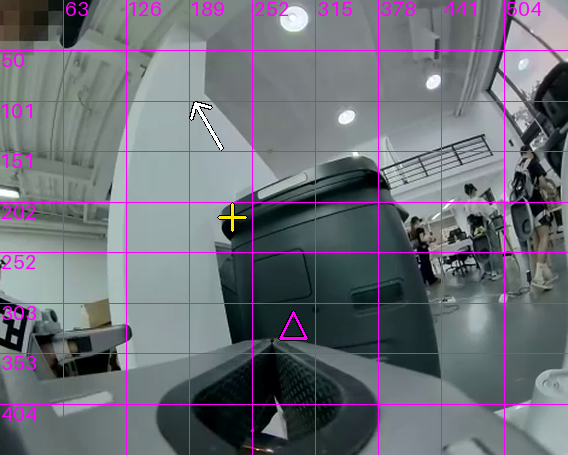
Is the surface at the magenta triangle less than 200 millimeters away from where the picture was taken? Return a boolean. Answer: false
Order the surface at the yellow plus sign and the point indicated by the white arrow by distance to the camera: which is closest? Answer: the surface at the yellow plus sign
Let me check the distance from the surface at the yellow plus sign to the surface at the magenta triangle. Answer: 340 millimeters
